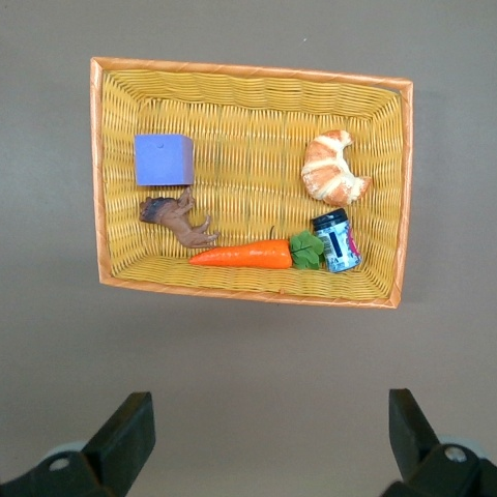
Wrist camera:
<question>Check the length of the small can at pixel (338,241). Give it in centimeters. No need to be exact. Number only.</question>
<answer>8</answer>
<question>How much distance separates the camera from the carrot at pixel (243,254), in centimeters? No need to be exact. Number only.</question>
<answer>55</answer>
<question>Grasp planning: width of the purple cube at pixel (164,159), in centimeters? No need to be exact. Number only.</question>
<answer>7</answer>
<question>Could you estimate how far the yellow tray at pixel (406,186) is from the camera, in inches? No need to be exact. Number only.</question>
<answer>20</answer>
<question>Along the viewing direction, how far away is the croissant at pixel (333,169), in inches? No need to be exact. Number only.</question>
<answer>20</answer>
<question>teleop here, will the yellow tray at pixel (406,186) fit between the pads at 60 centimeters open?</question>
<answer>yes</answer>
